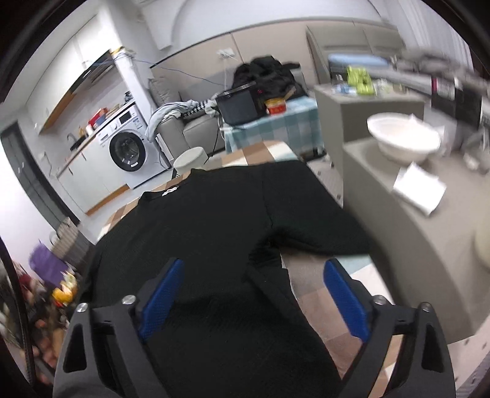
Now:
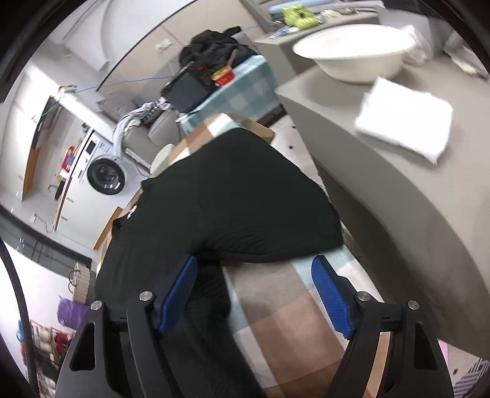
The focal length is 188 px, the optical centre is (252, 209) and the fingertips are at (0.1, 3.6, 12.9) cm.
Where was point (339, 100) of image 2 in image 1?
[384, 169]
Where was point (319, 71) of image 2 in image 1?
[374, 143]
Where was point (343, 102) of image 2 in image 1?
[386, 171]
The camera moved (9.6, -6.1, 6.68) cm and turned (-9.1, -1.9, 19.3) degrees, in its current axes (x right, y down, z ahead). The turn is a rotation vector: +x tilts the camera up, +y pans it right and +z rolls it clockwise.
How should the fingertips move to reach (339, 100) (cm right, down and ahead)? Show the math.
In image 1: (384, 169)
Lens distortion: too large to triangulate
Depth ~ 16.1 cm
Right of the camera ~ 9.4 cm
Down from the camera ~ -11.8 cm
Offset = (right, down, depth) - fingertips = (9.4, -11.8, 16.1) - (0.1, 3.6, 12.9) = (9.3, -15.4, 3.2) cm
Would the fingertips close on that exact spot? no
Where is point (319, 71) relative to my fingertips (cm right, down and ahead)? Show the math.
In image 1: (374, 143)
Lens distortion: too large to triangulate
Depth ~ 20.1 cm
Right of the camera ~ 9.7 cm
Down from the camera ~ -19.8 cm
Offset = (right, down, depth) - fingertips = (9.7, -19.8, 20.1) - (0.1, 3.6, 12.9) = (9.6, -23.4, 7.2) cm
Would the fingertips close on that exact spot? no
